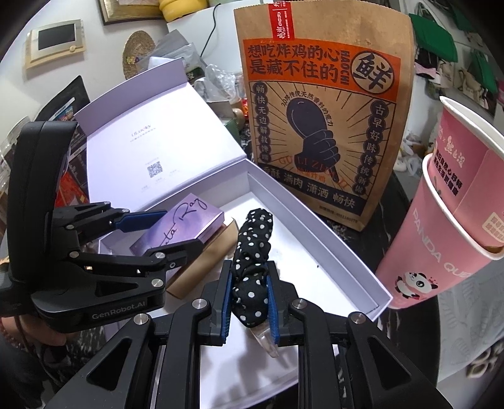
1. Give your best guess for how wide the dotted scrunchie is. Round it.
2 centimetres
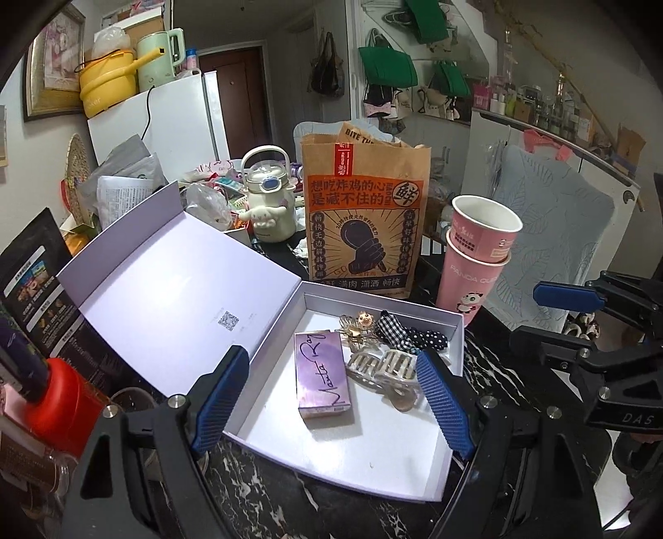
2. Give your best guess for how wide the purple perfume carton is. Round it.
5 centimetres
